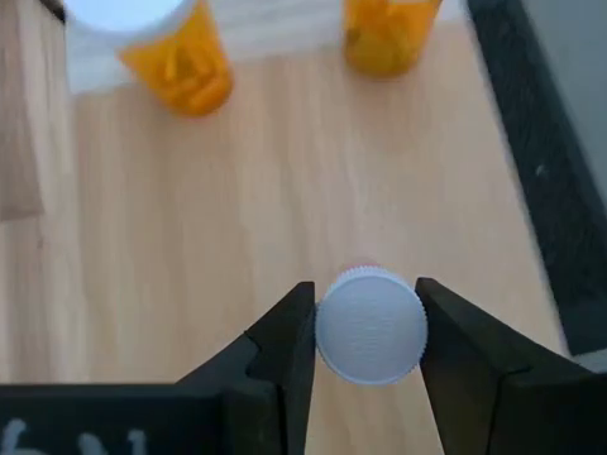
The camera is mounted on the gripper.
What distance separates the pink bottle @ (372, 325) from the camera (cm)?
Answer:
About 9.1 cm.
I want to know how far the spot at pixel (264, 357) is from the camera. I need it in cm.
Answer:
About 6.7 cm.
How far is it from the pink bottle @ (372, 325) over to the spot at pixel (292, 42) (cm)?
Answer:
About 15.5 cm.
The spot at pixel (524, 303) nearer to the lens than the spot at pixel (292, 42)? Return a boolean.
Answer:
True
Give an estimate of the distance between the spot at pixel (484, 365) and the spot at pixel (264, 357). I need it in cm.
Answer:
About 3.6 cm.
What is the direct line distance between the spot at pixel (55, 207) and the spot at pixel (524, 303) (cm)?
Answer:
About 35.5 cm.
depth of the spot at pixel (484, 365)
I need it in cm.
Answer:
About 6.5 cm.
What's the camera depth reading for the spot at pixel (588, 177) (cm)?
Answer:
About 58.6 cm.
